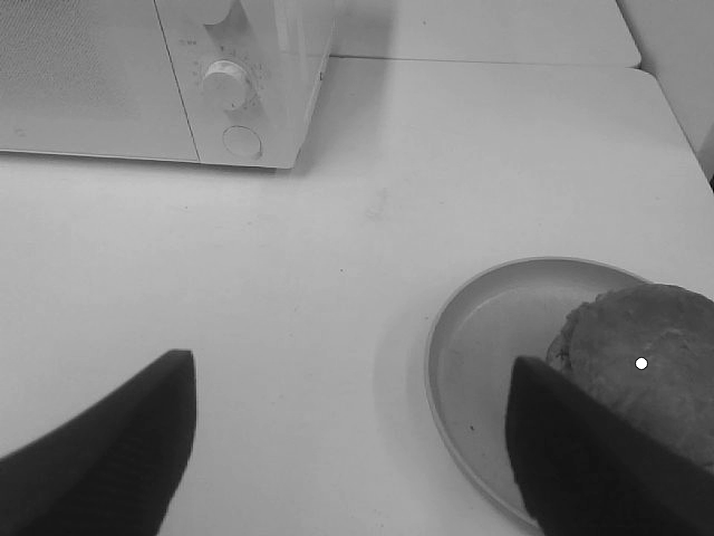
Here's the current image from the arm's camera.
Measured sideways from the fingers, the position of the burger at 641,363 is 15.3 centimeters to the right.
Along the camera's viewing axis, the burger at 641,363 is 29.7 centimeters out.
